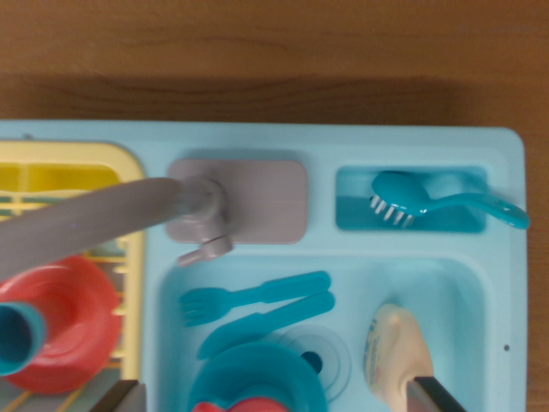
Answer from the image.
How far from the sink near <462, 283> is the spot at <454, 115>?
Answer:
Roughly 14.1 centimeters.
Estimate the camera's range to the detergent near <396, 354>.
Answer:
Looks like 30.7 centimeters.
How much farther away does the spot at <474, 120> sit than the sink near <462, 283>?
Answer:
6.5 centimeters farther.
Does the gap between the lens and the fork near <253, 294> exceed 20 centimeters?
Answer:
yes
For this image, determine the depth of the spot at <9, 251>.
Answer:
It's 14.3 centimeters away.
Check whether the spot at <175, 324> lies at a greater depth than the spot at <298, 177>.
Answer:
yes
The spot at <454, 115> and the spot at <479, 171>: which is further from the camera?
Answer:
Farther: the spot at <454, 115>
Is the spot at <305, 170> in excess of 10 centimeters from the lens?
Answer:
yes
